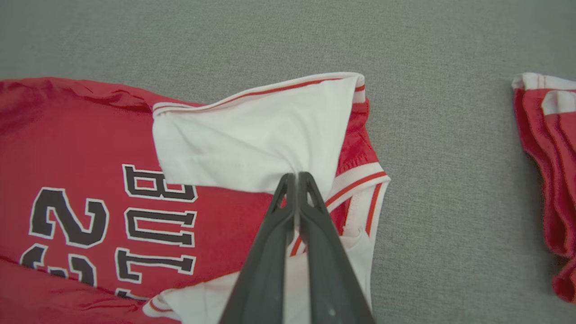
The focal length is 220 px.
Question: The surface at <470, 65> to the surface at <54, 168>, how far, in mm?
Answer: Around 396 mm.

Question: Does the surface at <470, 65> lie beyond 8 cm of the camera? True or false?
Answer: True.

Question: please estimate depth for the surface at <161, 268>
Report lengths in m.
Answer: Around 0.163 m.

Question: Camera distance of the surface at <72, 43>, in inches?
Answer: Around 9.7 in.

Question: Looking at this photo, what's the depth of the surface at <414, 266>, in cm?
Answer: Around 15.5 cm.

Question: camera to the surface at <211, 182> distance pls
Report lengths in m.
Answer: Around 0.142 m.

